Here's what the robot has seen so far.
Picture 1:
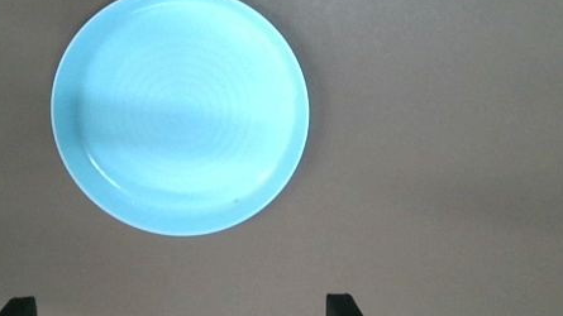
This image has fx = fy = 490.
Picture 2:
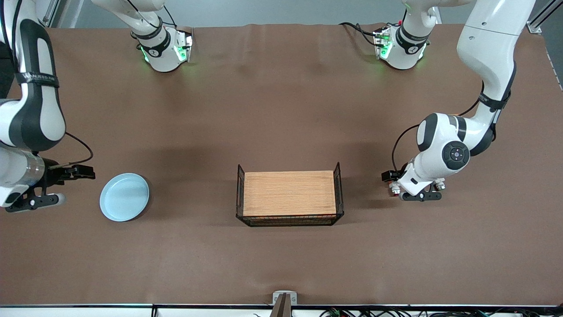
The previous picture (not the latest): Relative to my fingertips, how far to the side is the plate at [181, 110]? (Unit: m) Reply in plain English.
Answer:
Lining my fingers up with the plate at [181, 110] takes a sideways move of 0.012 meters left.
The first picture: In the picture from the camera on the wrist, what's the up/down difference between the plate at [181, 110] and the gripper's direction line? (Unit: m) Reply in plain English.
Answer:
The tool-frame vertical offset from the gripper line to the plate at [181, 110] comes out to 0.047 meters up.
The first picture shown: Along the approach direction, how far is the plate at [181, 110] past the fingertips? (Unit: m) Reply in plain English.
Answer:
Counting only the direction the gripper points, the plate at [181, 110] is ahead of the jaw tips by 0.213 meters.
